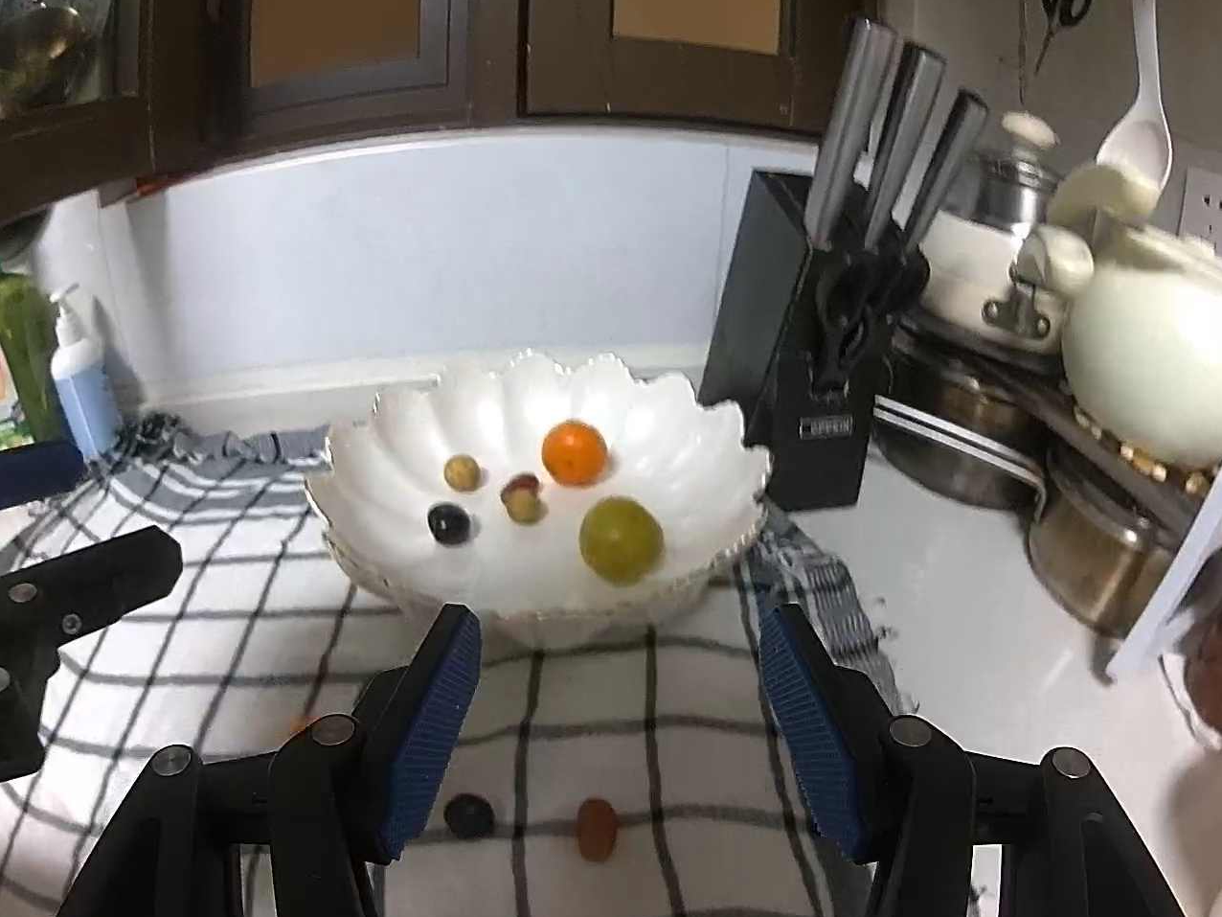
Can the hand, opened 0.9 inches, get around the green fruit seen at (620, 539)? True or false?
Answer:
false
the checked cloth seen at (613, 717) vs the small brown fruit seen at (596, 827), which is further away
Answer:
Farther: the checked cloth
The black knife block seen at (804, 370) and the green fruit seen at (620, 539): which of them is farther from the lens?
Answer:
The black knife block is further away.
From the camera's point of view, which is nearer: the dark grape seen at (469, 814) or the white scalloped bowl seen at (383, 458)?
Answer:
The closer one is the dark grape.
